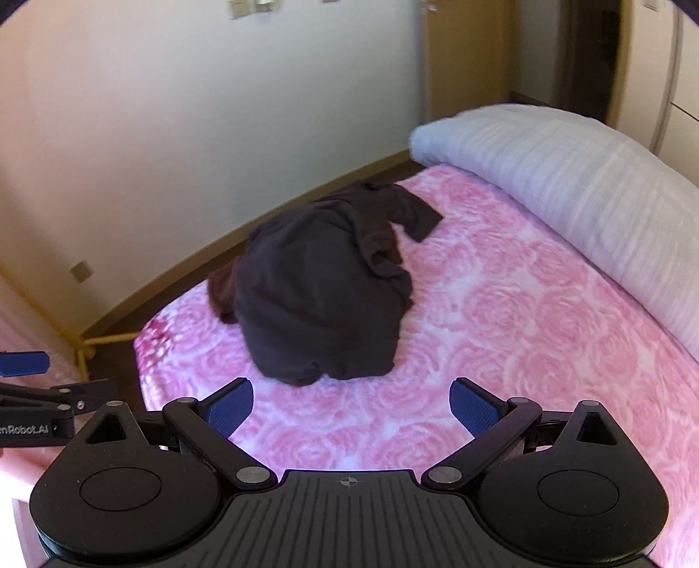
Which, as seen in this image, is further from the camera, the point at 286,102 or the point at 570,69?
the point at 570,69

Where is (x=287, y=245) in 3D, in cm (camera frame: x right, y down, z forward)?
(-8.4, -9.5, 50.7)

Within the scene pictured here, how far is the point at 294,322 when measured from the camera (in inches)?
17.27

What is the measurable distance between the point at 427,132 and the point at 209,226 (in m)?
0.997

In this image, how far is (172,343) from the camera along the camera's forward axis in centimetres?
50.8

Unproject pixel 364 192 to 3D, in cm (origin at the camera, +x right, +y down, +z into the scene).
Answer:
(4.8, -23.6, 65.6)

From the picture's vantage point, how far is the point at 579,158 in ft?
1.694

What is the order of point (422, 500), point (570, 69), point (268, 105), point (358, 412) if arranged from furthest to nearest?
point (570, 69)
point (268, 105)
point (358, 412)
point (422, 500)

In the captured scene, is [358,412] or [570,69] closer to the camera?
[358,412]

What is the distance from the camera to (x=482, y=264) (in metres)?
0.540

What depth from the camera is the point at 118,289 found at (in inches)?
49.14

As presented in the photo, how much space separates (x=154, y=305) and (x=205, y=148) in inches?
29.32

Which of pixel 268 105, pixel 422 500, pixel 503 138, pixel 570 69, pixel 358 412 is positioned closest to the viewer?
pixel 422 500

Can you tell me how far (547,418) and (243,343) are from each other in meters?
0.460

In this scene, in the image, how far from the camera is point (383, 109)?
4.580ft

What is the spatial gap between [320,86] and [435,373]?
1273 millimetres

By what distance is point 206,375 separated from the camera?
46.3 centimetres

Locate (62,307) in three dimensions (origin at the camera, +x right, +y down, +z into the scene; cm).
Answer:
(-126.7, 0.5, 110.0)

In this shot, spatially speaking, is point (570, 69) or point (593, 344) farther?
point (570, 69)

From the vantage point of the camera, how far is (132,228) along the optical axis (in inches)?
44.41

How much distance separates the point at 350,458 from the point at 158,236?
125.8 cm

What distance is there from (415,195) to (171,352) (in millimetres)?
540

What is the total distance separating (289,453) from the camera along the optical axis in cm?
37.3
